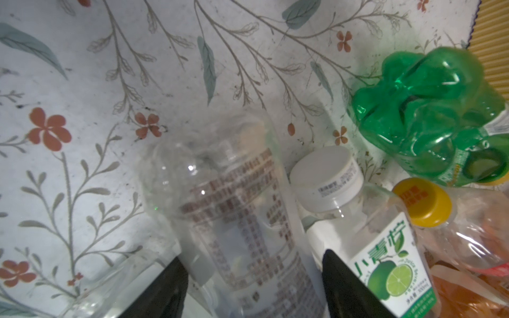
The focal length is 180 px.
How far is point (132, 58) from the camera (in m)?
0.097
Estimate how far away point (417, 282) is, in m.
0.127
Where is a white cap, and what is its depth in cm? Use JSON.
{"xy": [327, 179], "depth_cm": 9.5}
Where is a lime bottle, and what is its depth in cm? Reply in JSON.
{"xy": [385, 261], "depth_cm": 11.5}
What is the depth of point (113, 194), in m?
0.105
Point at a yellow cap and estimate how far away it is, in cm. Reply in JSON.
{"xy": [421, 201], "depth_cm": 11.8}
